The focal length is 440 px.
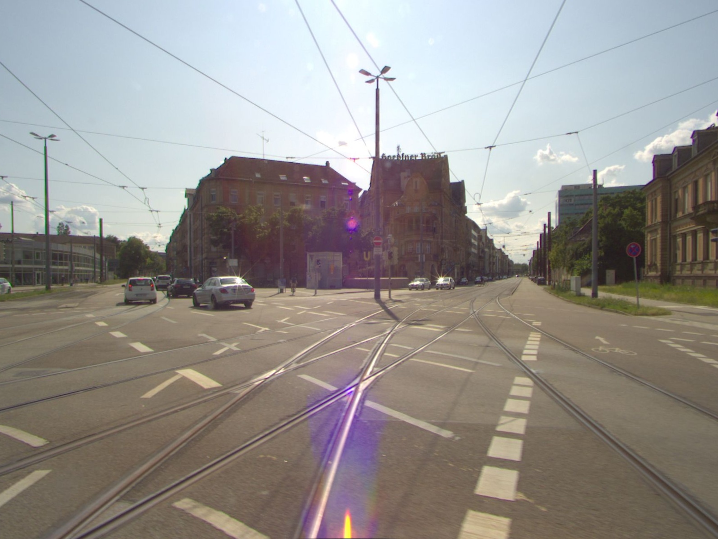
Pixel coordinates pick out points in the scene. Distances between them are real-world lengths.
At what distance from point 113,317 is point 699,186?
44218 mm

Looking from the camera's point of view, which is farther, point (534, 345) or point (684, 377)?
point (534, 345)

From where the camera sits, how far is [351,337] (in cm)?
1076

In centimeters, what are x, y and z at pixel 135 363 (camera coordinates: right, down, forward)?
(-382, 153, 737)

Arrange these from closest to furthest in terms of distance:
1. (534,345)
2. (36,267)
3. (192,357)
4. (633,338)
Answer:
(192,357) → (534,345) → (633,338) → (36,267)

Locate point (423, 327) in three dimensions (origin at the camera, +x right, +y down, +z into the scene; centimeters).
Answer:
(185, 161, 1280)

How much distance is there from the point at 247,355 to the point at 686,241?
4680 centimetres

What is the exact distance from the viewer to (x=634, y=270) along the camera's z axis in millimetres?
59206

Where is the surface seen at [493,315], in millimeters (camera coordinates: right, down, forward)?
(5072, 1670, 16825)

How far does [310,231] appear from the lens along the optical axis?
216ft

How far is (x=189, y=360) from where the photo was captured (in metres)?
7.83

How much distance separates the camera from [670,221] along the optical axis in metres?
44.7

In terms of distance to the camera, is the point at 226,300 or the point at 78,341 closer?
the point at 78,341

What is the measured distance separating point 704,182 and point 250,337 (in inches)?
1631

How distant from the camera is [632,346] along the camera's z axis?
9677 mm

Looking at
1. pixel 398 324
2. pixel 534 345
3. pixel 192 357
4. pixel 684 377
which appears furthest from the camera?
pixel 398 324

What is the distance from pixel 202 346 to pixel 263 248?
51831 millimetres

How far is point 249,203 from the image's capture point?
66822 millimetres

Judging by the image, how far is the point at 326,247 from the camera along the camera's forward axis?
62085 mm

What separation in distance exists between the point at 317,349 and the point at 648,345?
7426 mm

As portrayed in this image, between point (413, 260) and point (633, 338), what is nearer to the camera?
point (633, 338)

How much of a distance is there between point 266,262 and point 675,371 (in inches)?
2523

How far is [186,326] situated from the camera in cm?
1255
